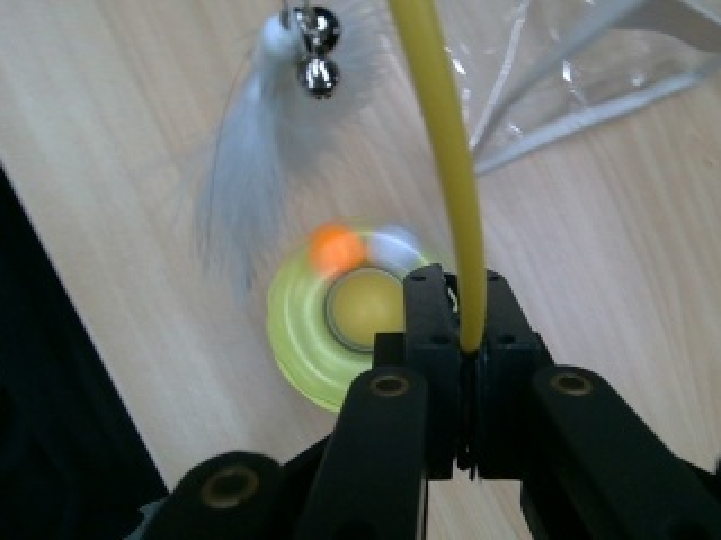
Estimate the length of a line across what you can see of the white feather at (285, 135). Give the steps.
Actual size ≈ 6.4 cm
Opposite edges: (228, 109), (326, 154)
Size in pixels = √((326 − 228)² + (154 − 109)²) = 108 px
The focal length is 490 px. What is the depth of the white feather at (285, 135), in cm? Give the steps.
Depth = focal length × actual size / size in pixels = 490 × 6.4 / 108 = 29.0 cm
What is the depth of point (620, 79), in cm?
33.9
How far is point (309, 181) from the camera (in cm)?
30.0
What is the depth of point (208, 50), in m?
0.291
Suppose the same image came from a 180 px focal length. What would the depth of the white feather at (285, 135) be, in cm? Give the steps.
Depth = focal length × actual size / size in pixels = 180 × 6.4 / 108 = 10.7 cm
